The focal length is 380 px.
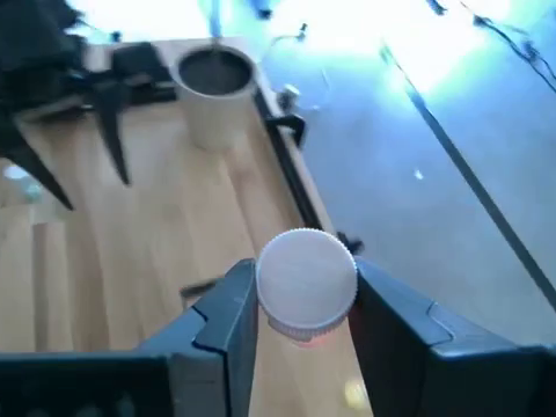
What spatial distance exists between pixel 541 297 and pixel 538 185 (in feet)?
2.129

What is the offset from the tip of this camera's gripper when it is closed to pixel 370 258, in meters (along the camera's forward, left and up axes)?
(1.474, -0.377, -0.192)

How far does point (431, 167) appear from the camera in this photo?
1921 mm

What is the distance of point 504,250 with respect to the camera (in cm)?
172.3

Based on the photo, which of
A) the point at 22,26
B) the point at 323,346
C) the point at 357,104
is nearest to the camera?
the point at 22,26

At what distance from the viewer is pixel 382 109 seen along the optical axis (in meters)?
2.093

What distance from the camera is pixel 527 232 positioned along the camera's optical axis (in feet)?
5.918

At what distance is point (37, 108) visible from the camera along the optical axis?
279 mm

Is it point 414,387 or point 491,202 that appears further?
point 491,202

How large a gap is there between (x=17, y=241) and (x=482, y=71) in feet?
8.915

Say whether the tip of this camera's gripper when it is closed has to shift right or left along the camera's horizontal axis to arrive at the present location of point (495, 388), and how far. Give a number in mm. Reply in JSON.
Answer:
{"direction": "right", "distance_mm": 18}

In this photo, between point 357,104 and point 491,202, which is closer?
point 491,202

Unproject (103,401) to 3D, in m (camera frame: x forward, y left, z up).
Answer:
(0.035, 0.017, -0.018)

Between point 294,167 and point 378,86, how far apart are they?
1.740m

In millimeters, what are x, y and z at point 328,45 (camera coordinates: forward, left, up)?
(2309, -308, 1000)

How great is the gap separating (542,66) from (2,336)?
3.218 meters

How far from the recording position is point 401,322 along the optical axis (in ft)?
0.227

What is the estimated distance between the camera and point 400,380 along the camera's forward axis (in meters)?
0.070

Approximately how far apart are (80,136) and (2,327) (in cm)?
32.6

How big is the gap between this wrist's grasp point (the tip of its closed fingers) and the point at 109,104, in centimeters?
27.9

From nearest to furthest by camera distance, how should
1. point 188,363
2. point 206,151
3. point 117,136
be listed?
point 188,363 → point 117,136 → point 206,151

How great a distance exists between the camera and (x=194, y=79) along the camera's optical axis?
23.64 inches

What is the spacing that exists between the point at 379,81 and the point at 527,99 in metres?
0.979

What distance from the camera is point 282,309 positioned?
0.091m

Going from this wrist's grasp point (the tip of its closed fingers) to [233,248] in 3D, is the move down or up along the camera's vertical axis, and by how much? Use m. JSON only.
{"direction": "down", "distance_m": 0.043}

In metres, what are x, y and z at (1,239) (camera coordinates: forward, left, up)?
(0.523, 0.396, -0.044)

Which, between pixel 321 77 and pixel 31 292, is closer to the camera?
pixel 31 292
